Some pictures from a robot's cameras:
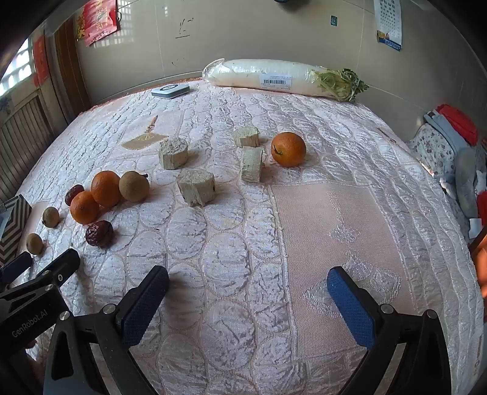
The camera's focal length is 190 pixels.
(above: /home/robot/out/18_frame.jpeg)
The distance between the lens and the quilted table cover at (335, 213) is 13.8 centimeters.
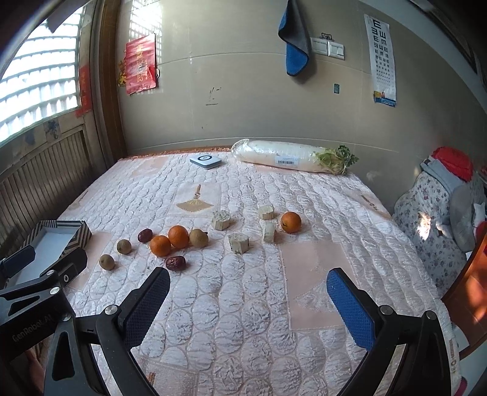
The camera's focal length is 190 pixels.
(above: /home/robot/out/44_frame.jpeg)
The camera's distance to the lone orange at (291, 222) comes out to 27.8 centimeters.
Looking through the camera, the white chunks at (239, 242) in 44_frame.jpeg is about 25.3 centimeters away.
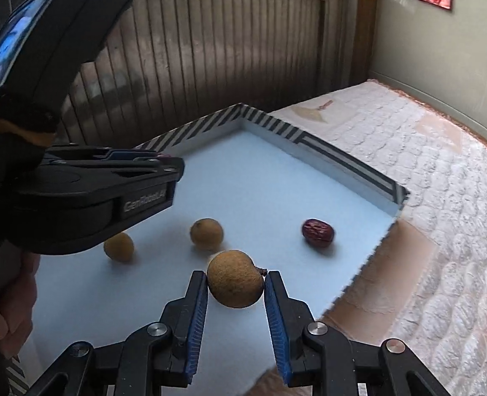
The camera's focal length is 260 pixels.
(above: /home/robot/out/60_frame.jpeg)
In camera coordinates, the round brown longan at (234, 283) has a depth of 10.6 centimeters.
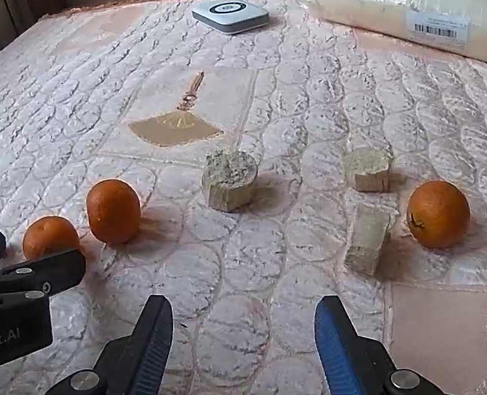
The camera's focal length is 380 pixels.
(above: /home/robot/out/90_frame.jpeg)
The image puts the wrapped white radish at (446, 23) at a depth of 29.2 centimeters.
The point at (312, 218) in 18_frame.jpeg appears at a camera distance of 13.5 centimeters.
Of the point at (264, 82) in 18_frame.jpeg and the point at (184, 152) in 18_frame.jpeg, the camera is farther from the point at (264, 82) in 18_frame.jpeg.
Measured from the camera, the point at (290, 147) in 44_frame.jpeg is 44.9 centimeters away.
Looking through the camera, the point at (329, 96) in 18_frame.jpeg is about 29.4 centimeters away.
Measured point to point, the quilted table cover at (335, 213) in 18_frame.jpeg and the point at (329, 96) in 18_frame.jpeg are 30.2 centimeters apart.
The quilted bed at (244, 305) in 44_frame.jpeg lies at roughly 19.8 centimeters from the camera.
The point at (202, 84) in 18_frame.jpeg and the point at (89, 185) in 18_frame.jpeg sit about 35.1 centimeters from each other.
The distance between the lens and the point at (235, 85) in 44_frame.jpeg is 65.1 centimeters.
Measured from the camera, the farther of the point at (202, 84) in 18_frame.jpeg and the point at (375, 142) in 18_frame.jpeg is the point at (202, 84) in 18_frame.jpeg.
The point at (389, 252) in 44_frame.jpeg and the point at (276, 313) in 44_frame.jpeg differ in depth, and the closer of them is the point at (276, 313) in 44_frame.jpeg.
